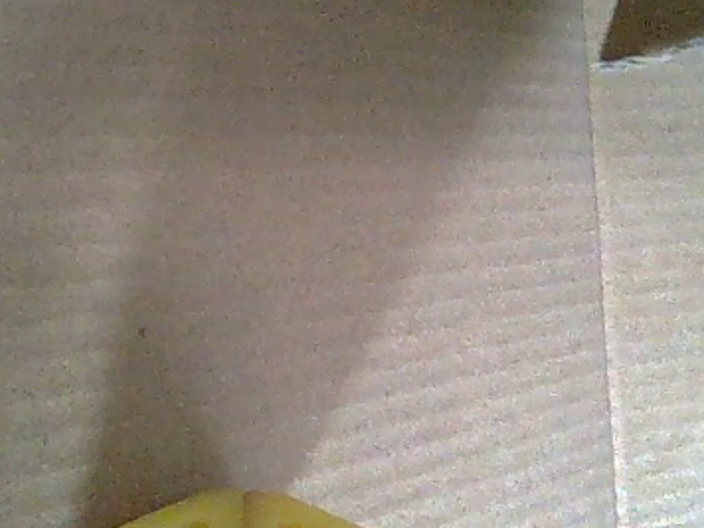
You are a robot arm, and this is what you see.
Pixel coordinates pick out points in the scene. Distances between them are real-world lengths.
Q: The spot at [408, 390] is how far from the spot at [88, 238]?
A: Roughly 5.2 centimetres
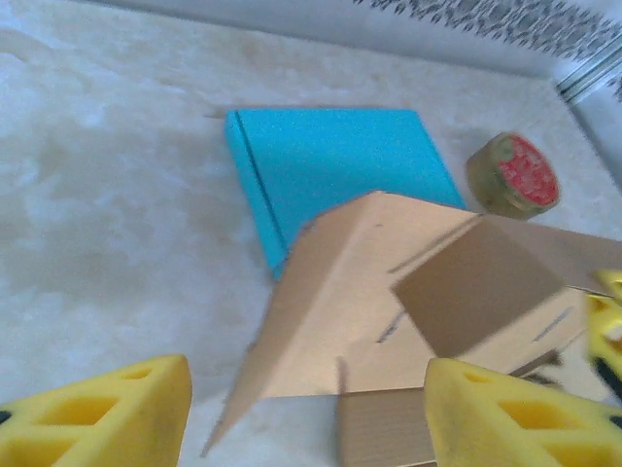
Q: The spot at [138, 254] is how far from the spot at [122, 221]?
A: Roughly 2.6 centimetres
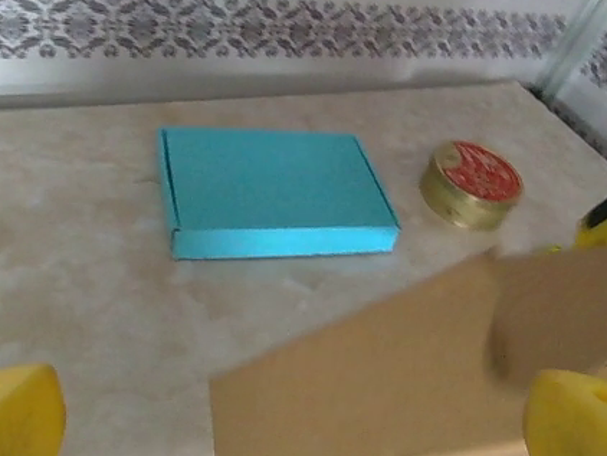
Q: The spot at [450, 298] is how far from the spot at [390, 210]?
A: Roughly 34.5 centimetres
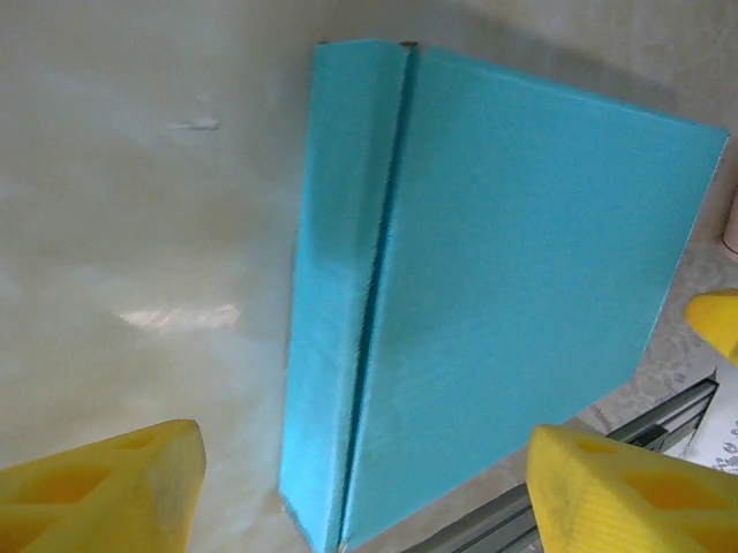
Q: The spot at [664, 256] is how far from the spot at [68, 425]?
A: Roughly 23.1 centimetres
